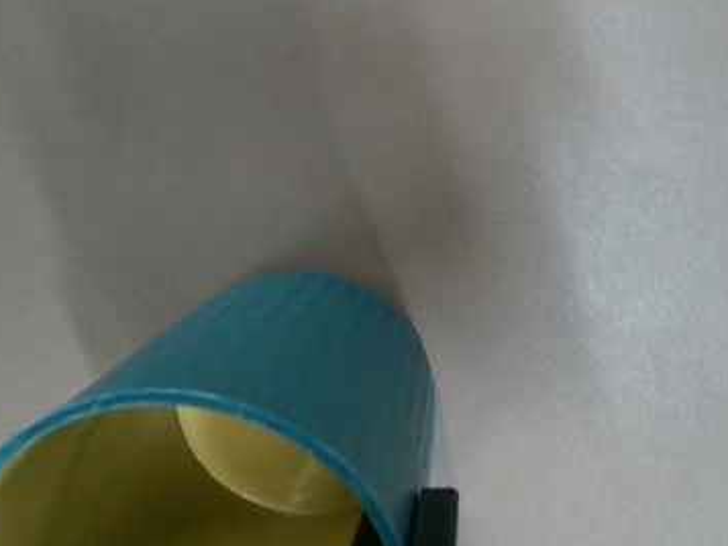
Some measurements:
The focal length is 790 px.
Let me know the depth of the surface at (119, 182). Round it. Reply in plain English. 22 cm, roughly.
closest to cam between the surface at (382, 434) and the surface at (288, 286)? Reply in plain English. The nearer one is the surface at (382, 434).
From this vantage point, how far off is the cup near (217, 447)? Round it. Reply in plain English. Depth: 23 cm.
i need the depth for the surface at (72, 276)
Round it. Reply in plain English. Close to 23 cm.
